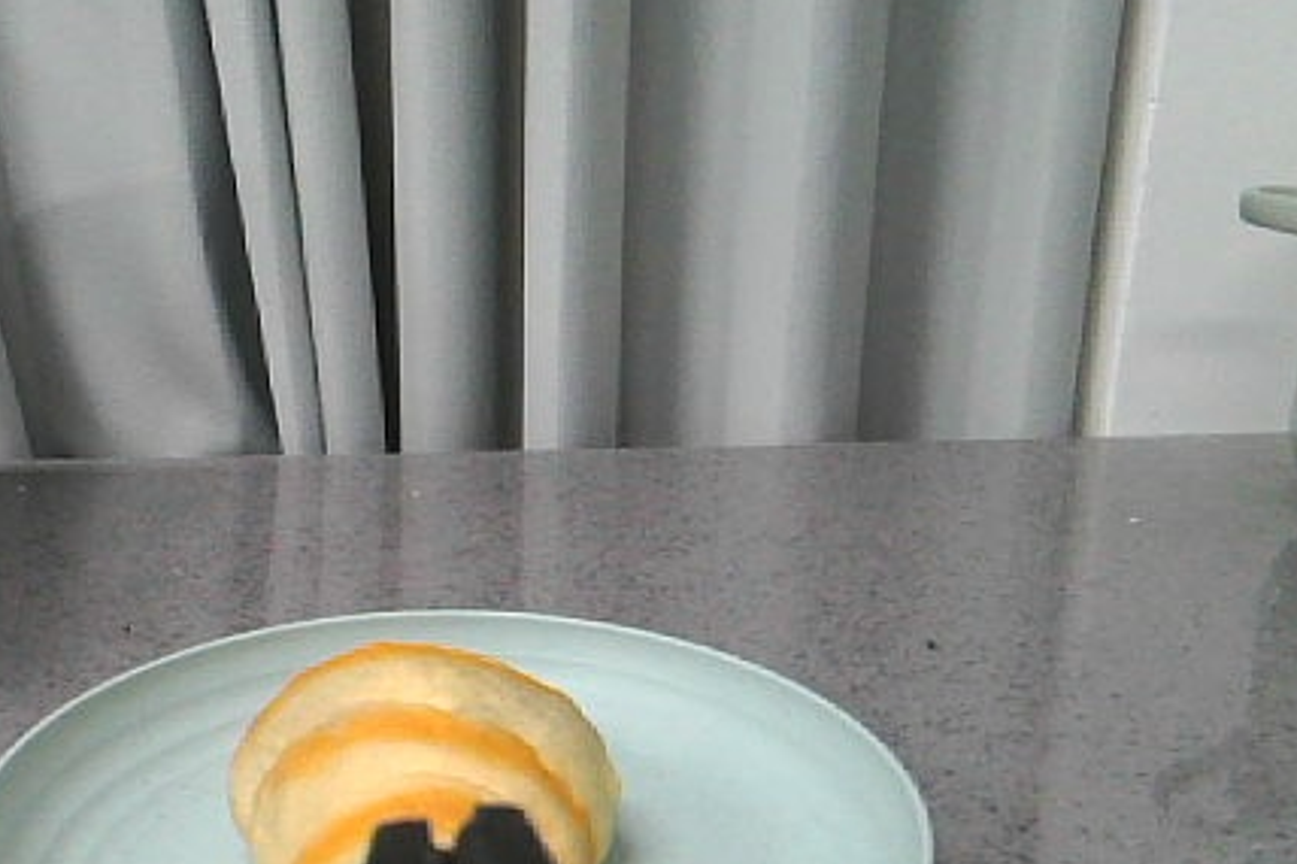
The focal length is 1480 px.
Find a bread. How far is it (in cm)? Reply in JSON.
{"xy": [395, 732], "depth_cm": 29.9}
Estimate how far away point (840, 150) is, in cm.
66.0
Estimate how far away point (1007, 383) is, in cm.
69.5
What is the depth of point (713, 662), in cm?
38.0
